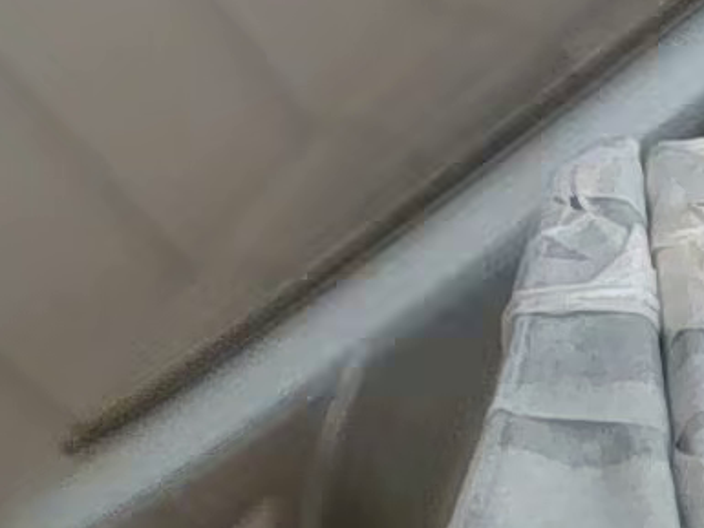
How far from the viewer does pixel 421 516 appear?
412mm

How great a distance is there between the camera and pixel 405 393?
41.3cm

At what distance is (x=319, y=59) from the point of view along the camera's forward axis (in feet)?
1.61

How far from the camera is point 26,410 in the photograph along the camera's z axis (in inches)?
19.39

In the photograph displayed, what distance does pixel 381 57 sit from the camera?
1.648ft

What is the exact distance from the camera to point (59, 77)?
1.479ft

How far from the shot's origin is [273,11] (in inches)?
18.71

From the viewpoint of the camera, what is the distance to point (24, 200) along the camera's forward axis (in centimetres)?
46.3

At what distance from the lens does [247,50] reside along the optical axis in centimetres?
47.7
